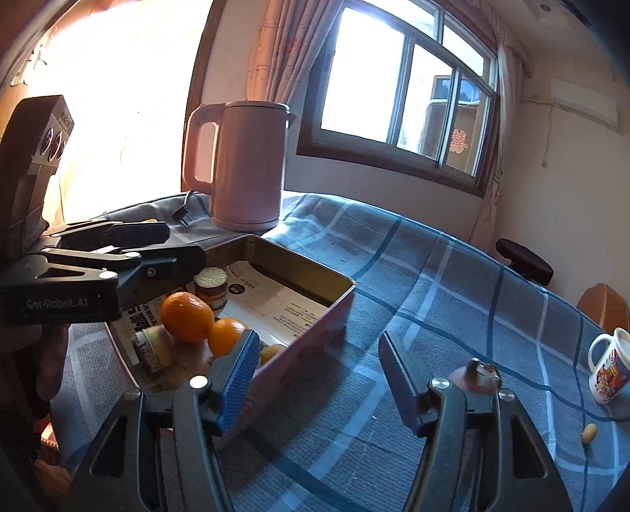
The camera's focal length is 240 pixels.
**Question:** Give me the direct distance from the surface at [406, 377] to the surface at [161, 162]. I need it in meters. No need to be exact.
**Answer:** 1.24 meters.

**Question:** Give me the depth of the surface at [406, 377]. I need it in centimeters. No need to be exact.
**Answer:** 8 centimeters.

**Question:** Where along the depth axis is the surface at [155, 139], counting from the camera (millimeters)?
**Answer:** 809 millimeters.

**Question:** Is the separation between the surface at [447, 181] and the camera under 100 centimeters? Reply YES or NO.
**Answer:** NO.

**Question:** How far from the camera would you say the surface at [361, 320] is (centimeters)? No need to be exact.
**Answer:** 25 centimeters.

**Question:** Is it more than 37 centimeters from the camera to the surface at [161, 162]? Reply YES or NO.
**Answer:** YES.

